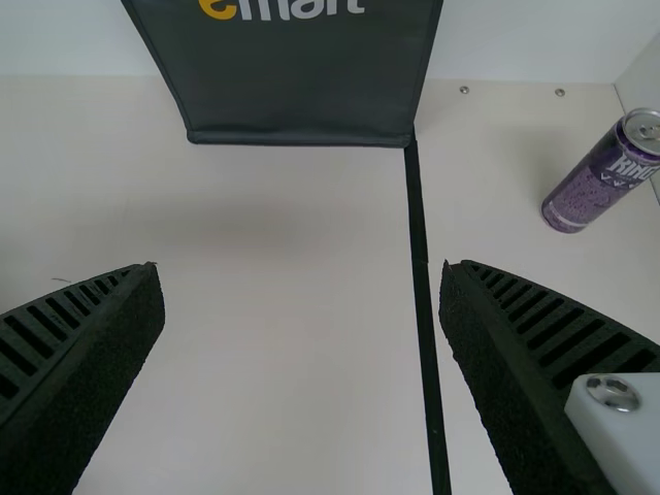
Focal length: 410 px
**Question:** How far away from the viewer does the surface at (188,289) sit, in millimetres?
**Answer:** It's about 454 millimetres away.

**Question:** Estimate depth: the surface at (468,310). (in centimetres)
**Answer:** Roughly 9.4 centimetres.

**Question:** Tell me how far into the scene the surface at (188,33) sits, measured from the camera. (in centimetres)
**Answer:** The camera is 39.2 centimetres from the surface at (188,33).

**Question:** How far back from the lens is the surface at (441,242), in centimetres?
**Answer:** Its depth is about 48.3 centimetres.

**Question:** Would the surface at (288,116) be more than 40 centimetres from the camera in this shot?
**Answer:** Yes.

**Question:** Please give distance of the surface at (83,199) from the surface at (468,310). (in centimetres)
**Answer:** About 53.7 centimetres.

